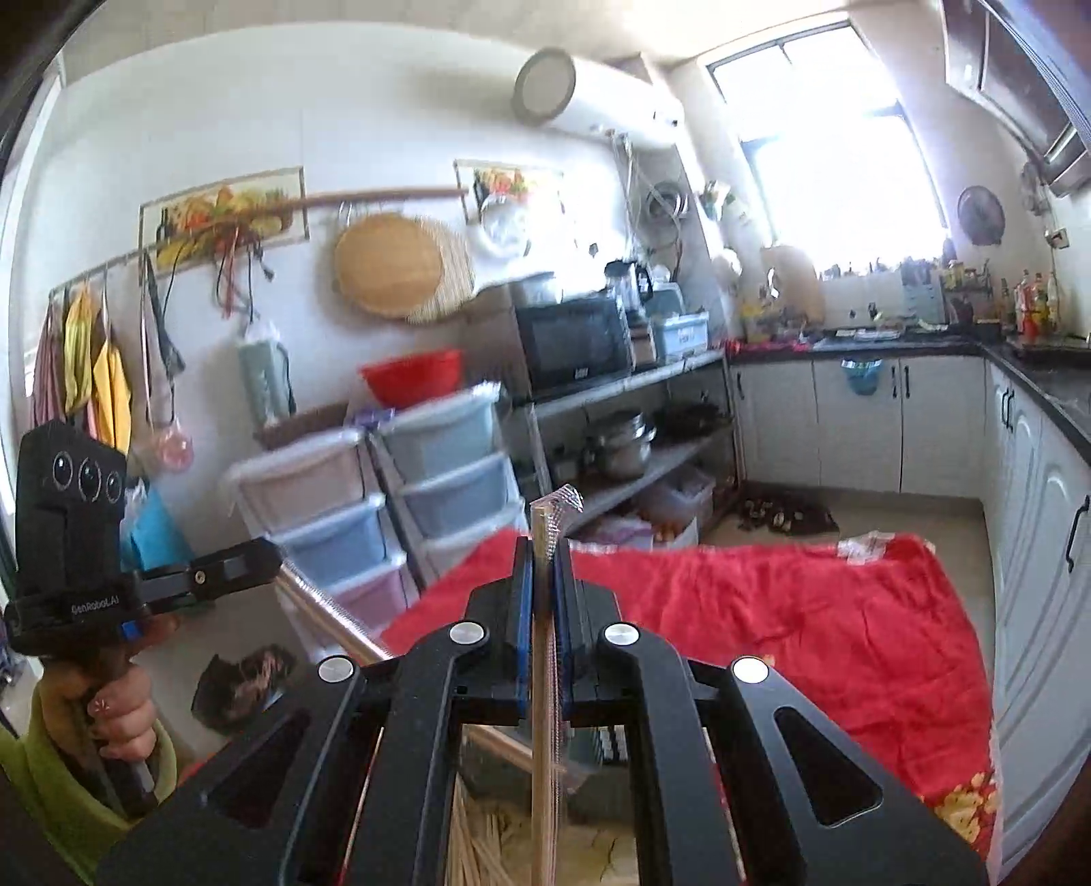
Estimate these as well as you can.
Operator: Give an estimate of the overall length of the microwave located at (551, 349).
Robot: 54.2 cm
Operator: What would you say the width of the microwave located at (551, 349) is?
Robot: 27.2 cm
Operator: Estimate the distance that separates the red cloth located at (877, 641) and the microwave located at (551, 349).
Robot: 105.5 cm
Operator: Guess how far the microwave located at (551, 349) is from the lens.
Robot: 117.5 cm
